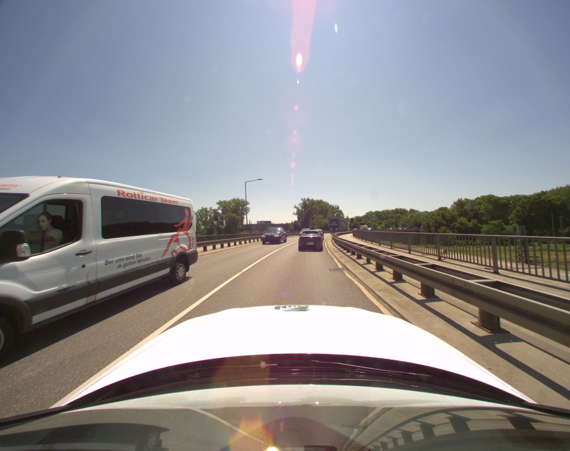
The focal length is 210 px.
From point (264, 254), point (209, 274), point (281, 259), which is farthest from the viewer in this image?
point (264, 254)

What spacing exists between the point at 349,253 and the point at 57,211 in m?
11.0

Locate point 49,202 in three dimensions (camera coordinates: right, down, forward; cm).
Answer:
(-380, -33, 338)

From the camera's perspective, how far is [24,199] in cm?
324

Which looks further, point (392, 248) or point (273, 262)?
point (392, 248)

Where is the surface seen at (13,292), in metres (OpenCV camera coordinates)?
(-3.20, 0.78, 2.47)

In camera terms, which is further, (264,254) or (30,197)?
(264,254)

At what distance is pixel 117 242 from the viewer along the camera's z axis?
391cm

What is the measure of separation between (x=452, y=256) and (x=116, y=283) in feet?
30.8

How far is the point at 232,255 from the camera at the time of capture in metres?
12.2

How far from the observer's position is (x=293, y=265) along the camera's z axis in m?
8.87

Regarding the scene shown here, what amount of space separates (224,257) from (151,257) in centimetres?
679

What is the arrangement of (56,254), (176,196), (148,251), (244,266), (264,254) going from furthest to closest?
(264,254)
(244,266)
(176,196)
(148,251)
(56,254)

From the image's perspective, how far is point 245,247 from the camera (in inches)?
719

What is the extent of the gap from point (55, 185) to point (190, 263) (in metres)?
3.46

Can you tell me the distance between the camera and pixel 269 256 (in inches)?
462

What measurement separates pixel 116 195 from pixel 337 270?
662 cm

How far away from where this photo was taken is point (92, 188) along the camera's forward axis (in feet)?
12.1

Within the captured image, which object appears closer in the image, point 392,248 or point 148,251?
point 148,251

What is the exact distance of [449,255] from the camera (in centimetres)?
754

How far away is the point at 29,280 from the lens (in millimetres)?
2615

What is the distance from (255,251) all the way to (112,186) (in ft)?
35.8

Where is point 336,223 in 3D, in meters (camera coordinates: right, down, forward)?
(11.82, -0.19, 53.51)
